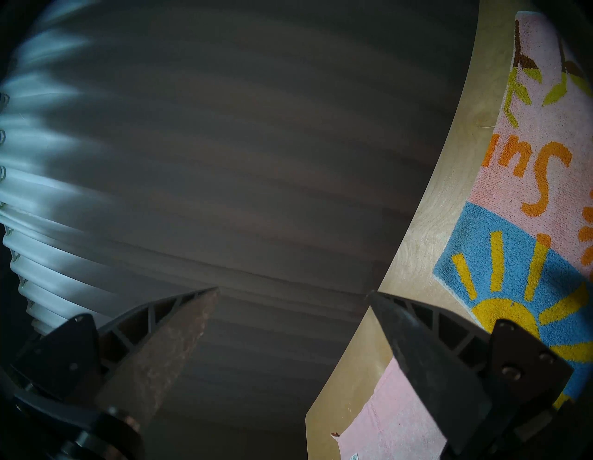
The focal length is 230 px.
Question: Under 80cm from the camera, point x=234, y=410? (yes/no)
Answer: No.

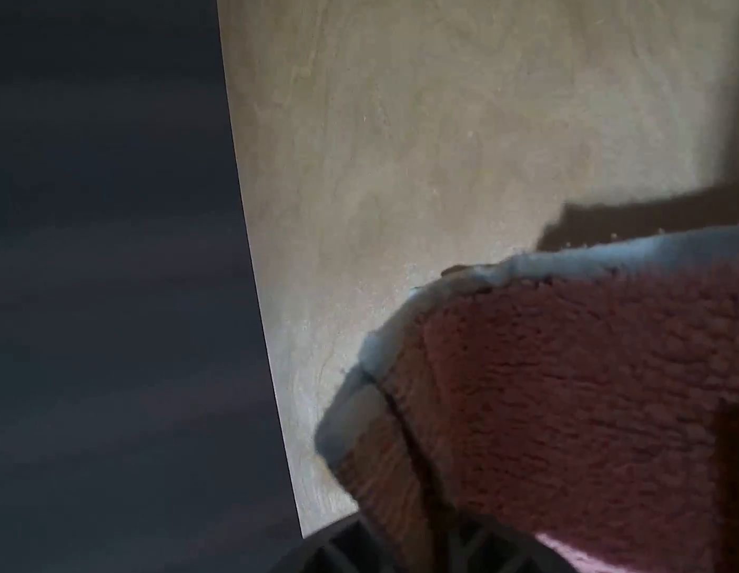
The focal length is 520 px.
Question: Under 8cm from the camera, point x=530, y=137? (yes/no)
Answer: No.

